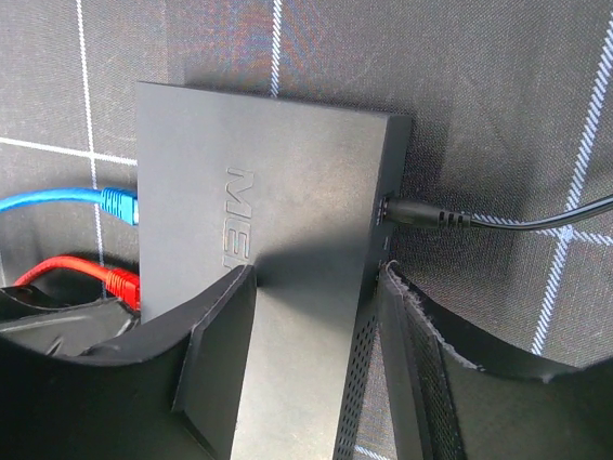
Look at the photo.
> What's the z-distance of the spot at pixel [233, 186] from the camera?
0.144 m
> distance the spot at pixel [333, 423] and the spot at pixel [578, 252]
0.099 m
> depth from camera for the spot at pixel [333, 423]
0.151 m
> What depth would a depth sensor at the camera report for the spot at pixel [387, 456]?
0.172 m
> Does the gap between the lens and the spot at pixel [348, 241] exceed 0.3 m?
no
